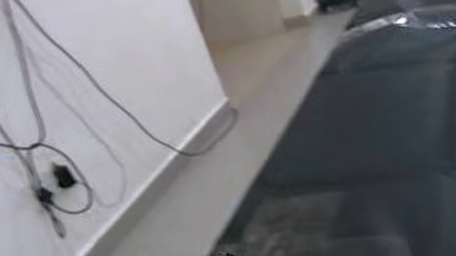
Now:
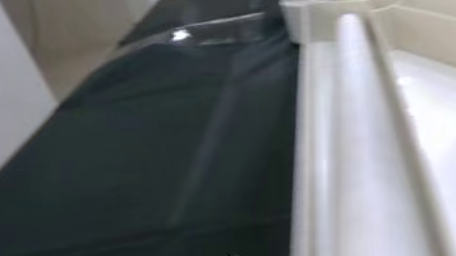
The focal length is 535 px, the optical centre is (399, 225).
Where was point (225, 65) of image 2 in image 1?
[450, 46]
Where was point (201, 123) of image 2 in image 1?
[445, 91]
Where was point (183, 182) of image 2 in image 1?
[446, 135]
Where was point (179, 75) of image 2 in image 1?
[410, 53]
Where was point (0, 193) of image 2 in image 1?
[297, 136]
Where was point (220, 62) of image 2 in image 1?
[444, 43]
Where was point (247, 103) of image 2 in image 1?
out of view
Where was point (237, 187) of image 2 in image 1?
out of view
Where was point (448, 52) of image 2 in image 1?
out of view
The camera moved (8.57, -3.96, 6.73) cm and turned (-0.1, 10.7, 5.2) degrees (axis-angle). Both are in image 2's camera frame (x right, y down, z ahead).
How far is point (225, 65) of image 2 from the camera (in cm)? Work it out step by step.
Match in image 1: (450, 46)
Lens distortion: small
Corrected for the turn = (450, 46) rotated by (0.1, -10.7, -5.2) degrees = (333, 45)
Disparity in x = 333 - 225 = 108 px
Pixels from centre = 333 - 399 = -66 px
Depth = (focal length * move right - pixels from centre * move ahead) / disparity = (535 * 8.57 - (-66) * 6.73) / 108 = (4584.95 - (-444.18)) / 108 = 5029.13 / 108 = 46.6 cm
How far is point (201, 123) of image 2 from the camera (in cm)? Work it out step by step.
Match in image 1: (445, 91)
Lens distortion: small
Corrected for the turn = (445, 91) rotated by (0.1, -10.7, -5.2) degrees = (332, 90)
Disparity in x = 332 - 201 = 131 px
Pixels from centre = 332 - 399 = -67 px
Depth = (focal length * move right - pixels from centre * move ahead) / disparity = (535 * 8.57 - (-67) * 6.73) / 131 = (4584.95 - (-450.91)) / 131 = 5035.86 / 131 = 38.4 cm
